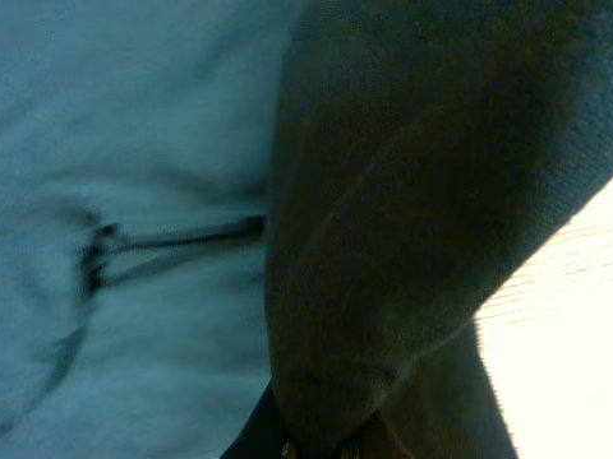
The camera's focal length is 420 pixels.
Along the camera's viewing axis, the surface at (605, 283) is 7 inches out.
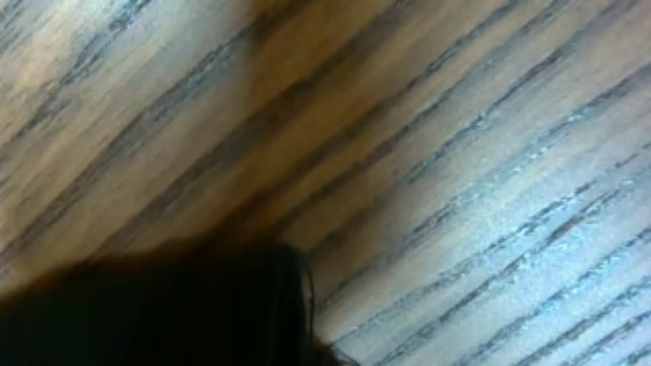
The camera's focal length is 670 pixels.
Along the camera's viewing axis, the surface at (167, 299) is 3 inches out.
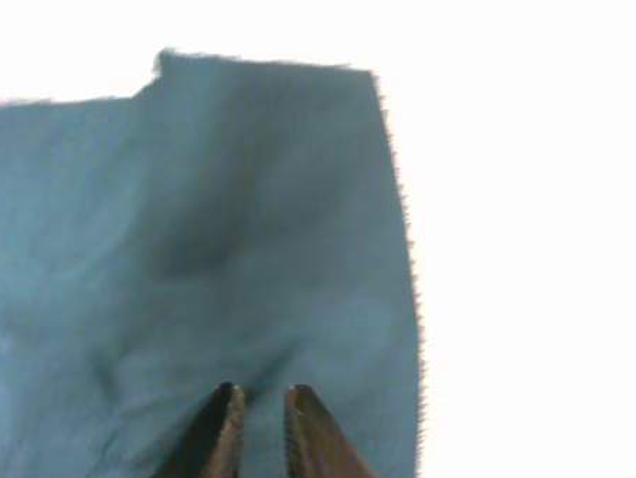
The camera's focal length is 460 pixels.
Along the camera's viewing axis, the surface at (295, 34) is 9 inches out.
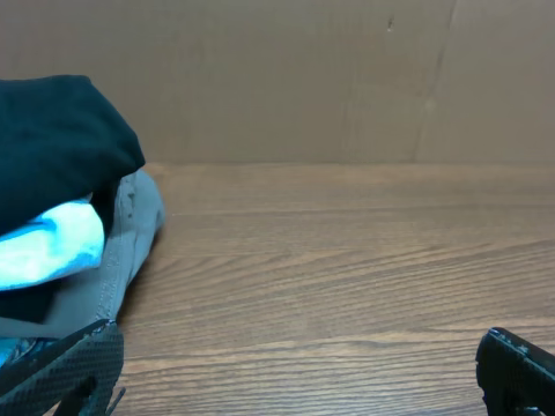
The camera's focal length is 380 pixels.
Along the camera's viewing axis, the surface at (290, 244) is 17 inches out.
